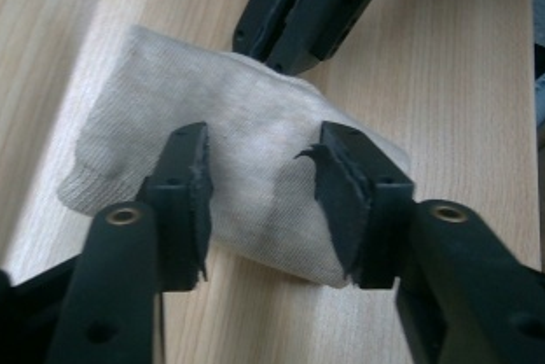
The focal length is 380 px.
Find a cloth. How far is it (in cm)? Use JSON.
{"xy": [177, 86], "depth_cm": 9.2}
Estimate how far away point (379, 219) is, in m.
0.073
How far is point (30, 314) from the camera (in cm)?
6.3
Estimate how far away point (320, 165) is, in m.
0.091
